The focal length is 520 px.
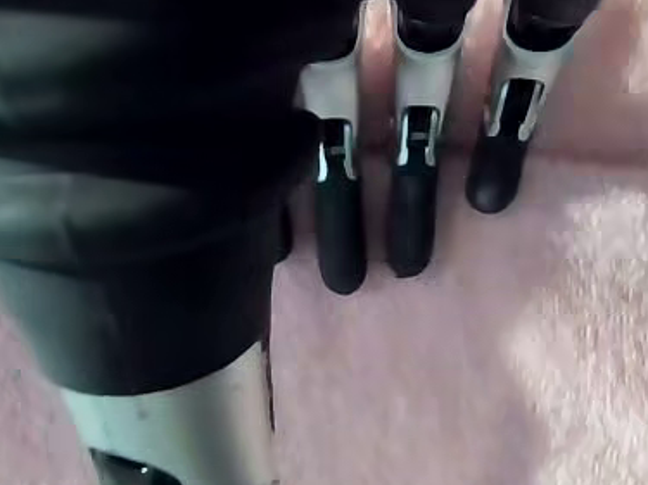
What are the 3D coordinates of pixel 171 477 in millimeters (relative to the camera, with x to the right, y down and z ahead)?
(-19, 29, 65)

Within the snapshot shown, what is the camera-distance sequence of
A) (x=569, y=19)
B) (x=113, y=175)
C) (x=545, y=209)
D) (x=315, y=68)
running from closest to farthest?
1. (x=113, y=175)
2. (x=569, y=19)
3. (x=315, y=68)
4. (x=545, y=209)

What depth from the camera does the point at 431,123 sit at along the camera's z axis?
143mm

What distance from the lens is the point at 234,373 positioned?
0.067 meters

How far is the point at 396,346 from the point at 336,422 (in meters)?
0.031

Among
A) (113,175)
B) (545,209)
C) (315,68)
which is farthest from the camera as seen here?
(545,209)

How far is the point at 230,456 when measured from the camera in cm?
6.9

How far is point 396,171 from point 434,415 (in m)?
0.083

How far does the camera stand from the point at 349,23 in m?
0.062

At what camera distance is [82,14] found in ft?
0.167

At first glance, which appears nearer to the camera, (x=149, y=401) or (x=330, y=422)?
(x=149, y=401)

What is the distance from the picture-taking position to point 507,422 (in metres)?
0.171

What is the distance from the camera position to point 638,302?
159mm

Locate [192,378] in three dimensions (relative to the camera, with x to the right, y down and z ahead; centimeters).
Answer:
(-1.6, 1.6, 6.3)

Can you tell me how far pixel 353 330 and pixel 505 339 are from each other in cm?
5.1

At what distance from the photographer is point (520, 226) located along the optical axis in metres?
0.168

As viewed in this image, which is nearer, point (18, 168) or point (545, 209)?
point (18, 168)

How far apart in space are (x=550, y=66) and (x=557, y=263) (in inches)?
2.75

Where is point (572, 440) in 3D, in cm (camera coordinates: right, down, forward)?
(8.3, 6.6, 17.1)

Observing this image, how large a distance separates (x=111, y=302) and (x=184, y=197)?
0.014 meters

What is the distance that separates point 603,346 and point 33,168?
0.167 metres

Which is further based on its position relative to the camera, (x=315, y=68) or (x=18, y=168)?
(x=315, y=68)

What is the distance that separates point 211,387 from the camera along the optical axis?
65 mm
